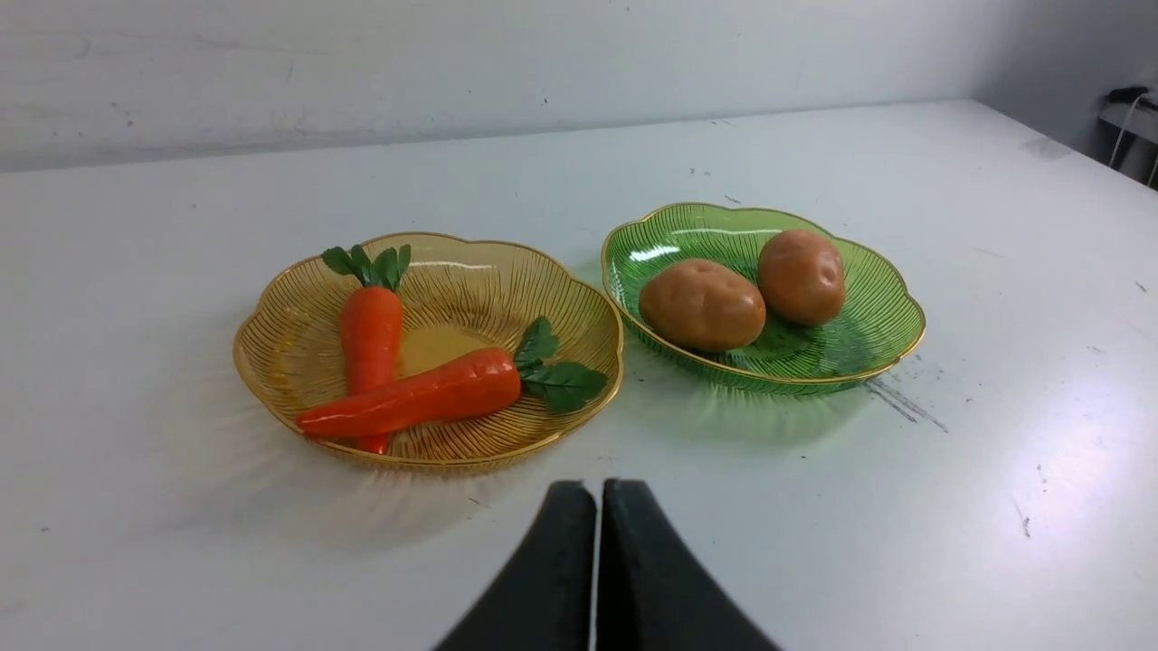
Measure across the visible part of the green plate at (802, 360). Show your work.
Actual span ≈ 24.9 cm
Edge pixels: (604, 286), (924, 314)
Span in pixels = sqrt((924 - 604)^2 + (314 - 286)^2) = 321 px
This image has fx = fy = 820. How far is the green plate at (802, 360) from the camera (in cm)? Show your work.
Depth = focal length * actual span / span in pixels = 820 * 24.9 / 321 = 63.6 cm
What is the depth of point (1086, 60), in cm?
129.3
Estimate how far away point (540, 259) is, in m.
0.618
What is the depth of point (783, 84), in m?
1.061
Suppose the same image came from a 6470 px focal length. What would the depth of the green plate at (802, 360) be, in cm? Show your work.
Depth = focal length * actual span / span in pixels = 6470 * 24.9 / 321 = 501.9 cm
